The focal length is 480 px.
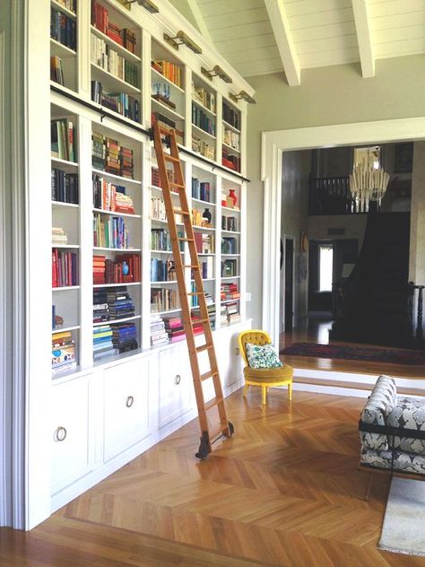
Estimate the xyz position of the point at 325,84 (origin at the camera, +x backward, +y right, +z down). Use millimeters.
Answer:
(-6238, 1474, -2581)

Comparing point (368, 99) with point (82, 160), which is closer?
point (82, 160)

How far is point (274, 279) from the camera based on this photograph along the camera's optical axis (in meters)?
6.69

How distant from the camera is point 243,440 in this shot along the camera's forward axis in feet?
14.7

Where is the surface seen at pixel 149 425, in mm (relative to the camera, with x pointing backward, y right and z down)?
(-4297, -566, 1272)

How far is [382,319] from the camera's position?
10195 millimetres

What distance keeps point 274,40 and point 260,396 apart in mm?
4447

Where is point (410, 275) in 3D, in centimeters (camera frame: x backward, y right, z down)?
(-991, 408, -16)

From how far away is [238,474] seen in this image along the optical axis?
3.76 m

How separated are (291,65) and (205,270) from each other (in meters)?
2.83

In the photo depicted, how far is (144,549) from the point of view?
2760mm

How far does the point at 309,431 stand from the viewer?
474 centimetres

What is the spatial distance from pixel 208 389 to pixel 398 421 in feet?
8.85

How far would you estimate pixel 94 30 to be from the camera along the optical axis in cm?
366

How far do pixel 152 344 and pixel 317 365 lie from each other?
10.8 ft

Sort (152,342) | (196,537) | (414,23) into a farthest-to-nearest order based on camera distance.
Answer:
(414,23) → (152,342) → (196,537)

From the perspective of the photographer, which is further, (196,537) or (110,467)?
(110,467)

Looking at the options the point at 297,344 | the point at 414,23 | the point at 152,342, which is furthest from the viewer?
the point at 297,344

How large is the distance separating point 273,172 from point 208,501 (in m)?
4.54

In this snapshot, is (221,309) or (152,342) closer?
(152,342)

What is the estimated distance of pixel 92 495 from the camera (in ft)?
11.1

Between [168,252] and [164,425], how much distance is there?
1.67 m

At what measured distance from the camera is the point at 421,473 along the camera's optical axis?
326 cm
